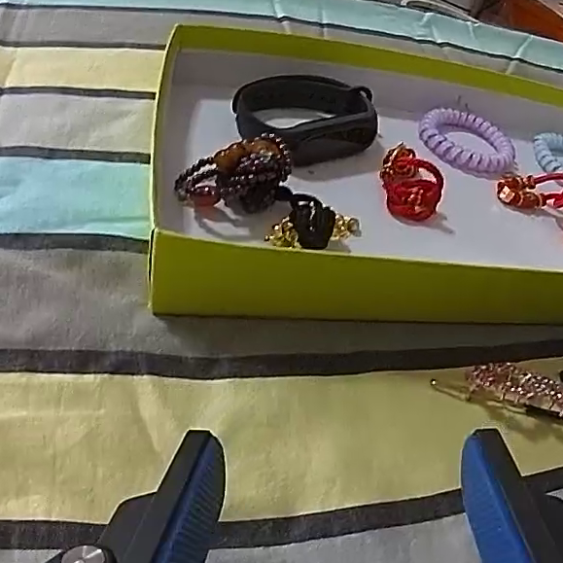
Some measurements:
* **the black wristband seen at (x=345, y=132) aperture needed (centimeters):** 6
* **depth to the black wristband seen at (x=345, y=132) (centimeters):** 25
